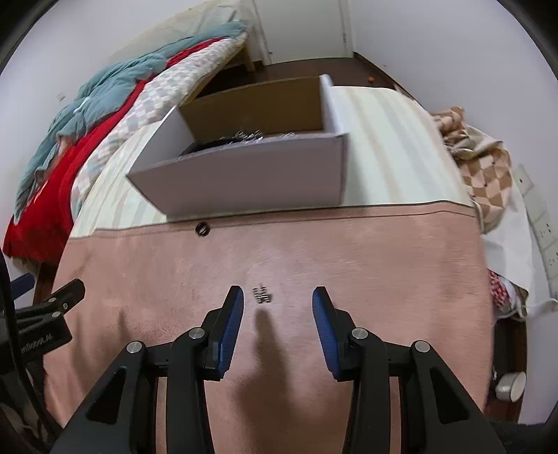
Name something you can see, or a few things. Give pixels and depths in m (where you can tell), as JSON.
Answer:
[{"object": "box", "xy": [251, 189], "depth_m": 0.164}, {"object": "wall sockets", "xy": [544, 224]}]

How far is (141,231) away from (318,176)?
199 mm

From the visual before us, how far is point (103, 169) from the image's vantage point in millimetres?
329

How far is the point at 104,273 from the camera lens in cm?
19.3

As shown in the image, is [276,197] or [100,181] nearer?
[276,197]

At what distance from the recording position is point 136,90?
0.50 m

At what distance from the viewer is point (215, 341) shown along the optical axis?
0.07 meters

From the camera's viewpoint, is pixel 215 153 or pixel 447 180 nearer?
pixel 215 153

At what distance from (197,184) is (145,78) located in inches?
32.85

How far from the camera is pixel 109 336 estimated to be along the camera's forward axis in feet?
0.50

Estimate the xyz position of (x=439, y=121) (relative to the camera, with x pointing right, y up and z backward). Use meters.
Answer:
(0.451, 0.322, -0.404)

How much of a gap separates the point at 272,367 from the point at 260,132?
0.799ft

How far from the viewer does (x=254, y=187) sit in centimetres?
16.1

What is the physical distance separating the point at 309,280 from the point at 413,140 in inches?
8.06

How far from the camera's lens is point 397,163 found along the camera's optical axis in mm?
187

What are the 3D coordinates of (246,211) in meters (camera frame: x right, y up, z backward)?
(-0.028, 0.023, -0.189)

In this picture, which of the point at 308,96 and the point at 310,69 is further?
the point at 310,69

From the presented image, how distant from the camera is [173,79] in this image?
21.91 inches
